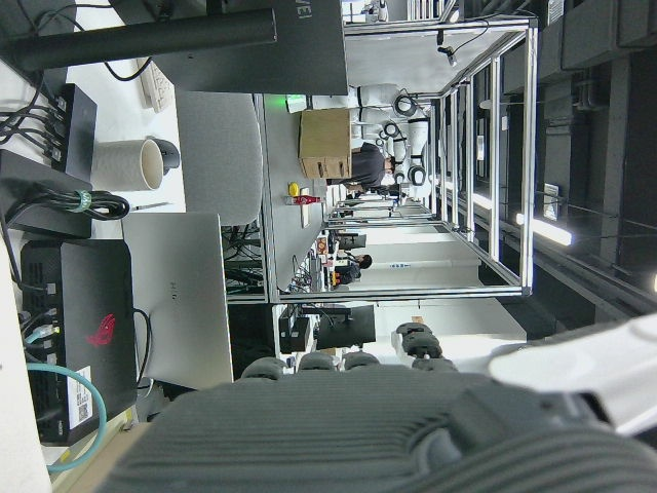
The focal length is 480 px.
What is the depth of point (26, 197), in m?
0.61
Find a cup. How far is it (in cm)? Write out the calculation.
Pixel: (126, 164)
Endpoints: (92, 164), (162, 164)
Apparent size = 162 - 92 = 70 px
Real size ≈ 10.8 cm
Depth = focal length * real size / apparent size = 480 * 10.8 / 70 = 74.1 cm
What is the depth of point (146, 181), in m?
0.77
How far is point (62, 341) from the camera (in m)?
0.65
